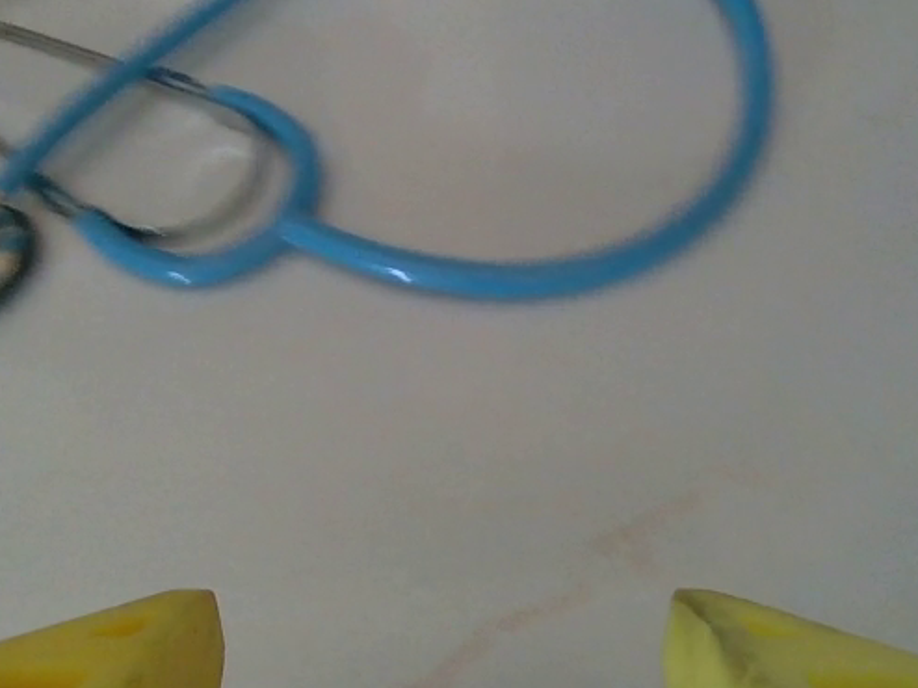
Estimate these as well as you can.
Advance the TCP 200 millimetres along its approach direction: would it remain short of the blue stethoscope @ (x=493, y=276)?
No.
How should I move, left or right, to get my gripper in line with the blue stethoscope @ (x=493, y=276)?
right
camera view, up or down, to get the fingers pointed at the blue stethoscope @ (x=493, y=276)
up
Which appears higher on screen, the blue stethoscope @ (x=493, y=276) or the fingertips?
The blue stethoscope @ (x=493, y=276).
